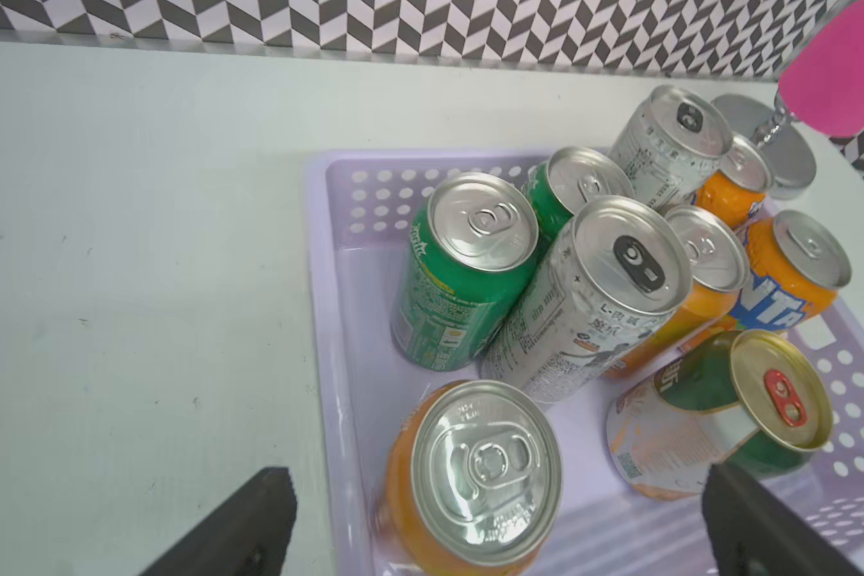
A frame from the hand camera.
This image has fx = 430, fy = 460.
Q1. Judging by the image, how wide do you think the green can at [469, 272] is in inches? A rough figure will do.
A1. Approximately 2 inches.

Q2. Between the silver can at [610, 286] and the orange can at [472, 467], which is at greater depth?
A2. The silver can is further.

Q3. Please report the distance between the lens and the green can at [469, 272]. I need it in inches. A rough figure will do.
A3. Close to 8 inches.

Q4. How long is the green can at [469, 272] please in inches? A rough figure will do.
A4. About 5 inches.

